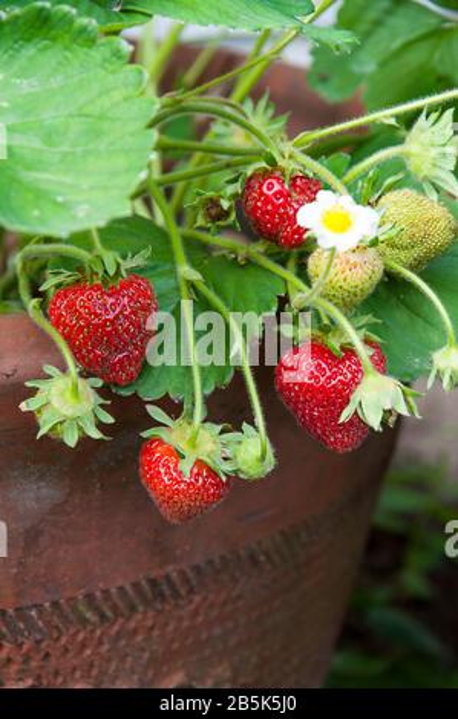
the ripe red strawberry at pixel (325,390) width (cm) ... 3.0
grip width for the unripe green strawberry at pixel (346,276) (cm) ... 2.1
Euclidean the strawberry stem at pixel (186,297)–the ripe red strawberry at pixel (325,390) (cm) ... 5.2
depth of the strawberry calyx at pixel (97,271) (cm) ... 54.7
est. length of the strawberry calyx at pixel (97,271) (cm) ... 3.3
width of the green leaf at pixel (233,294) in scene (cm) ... 5.0
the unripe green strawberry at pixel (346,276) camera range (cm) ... 53.8
